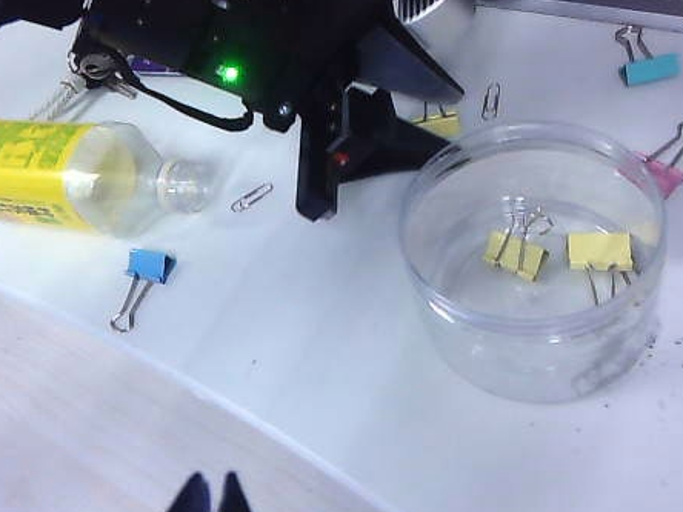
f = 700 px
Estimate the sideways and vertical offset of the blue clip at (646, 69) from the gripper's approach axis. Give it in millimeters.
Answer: Right 190 millimeters and down 47 millimeters.
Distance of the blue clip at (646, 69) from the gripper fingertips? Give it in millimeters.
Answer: 350 millimeters.
